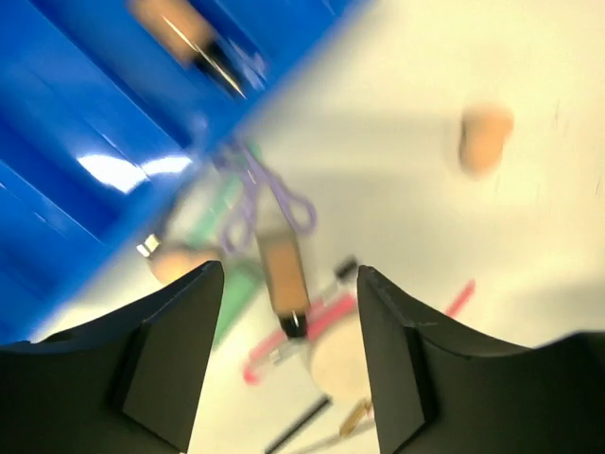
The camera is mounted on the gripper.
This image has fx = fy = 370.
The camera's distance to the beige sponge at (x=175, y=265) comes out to 0.29 metres.
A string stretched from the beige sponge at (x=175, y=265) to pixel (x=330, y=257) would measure 0.13 metres.
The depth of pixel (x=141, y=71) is 0.28 metres.
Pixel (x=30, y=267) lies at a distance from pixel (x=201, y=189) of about 0.15 metres.
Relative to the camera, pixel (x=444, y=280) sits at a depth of 0.36 metres.
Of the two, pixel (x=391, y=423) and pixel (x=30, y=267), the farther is pixel (x=30, y=267).
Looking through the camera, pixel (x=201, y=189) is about 0.31 metres away.
